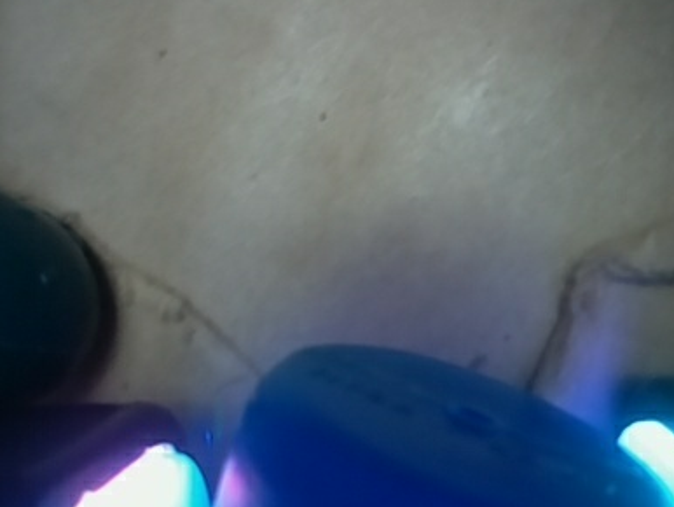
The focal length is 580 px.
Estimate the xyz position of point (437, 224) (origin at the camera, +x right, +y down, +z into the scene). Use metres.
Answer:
(0.011, -0.003, 0.063)

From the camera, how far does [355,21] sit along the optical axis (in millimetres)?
64

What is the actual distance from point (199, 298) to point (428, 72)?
0.037 metres

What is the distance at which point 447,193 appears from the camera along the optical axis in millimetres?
63

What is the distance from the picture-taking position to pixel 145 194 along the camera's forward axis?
0.225 feet

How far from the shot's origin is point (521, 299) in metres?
0.063

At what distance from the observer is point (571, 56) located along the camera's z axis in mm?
60

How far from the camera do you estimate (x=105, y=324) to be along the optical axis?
0.231 ft

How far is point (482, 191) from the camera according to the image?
63 mm

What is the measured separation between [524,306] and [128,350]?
0.153ft

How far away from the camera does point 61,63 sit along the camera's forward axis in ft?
0.227

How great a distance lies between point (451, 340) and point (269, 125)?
32 millimetres

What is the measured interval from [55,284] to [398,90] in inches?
1.69

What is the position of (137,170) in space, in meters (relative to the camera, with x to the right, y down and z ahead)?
(-0.023, -0.010, 0.068)

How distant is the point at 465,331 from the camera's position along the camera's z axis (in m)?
0.064

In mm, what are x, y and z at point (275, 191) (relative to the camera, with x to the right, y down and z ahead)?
(-7, -7, 66)

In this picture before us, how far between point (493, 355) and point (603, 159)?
0.081 feet

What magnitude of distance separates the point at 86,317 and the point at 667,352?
65mm
